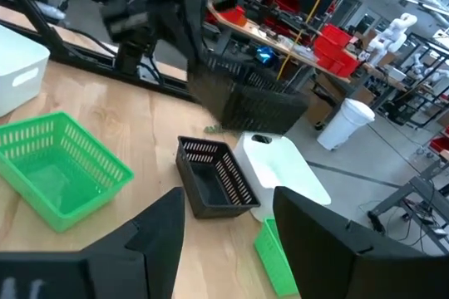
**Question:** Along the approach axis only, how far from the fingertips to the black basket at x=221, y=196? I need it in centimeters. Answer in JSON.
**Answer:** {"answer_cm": 32.6}

